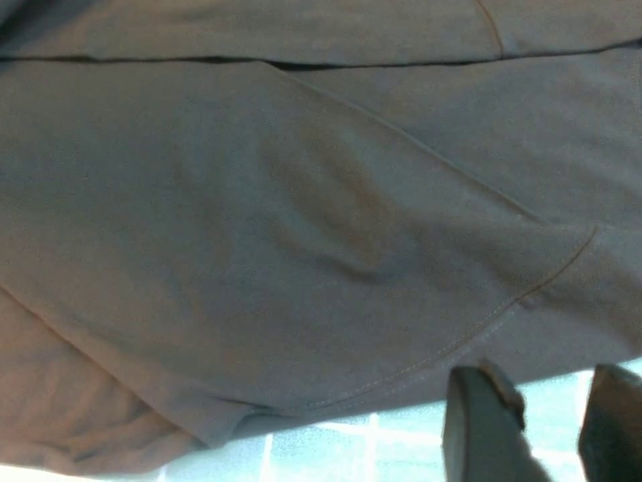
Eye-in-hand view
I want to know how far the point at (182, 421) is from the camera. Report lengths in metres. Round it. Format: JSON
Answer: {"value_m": 0.28}
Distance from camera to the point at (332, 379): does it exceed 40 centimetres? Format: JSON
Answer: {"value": false}
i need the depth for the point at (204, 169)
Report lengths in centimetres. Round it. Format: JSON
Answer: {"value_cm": 31}
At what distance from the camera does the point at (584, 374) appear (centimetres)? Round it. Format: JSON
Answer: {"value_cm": 28}
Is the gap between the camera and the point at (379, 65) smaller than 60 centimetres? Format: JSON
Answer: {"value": true}
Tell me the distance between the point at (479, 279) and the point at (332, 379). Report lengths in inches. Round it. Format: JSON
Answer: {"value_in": 3}
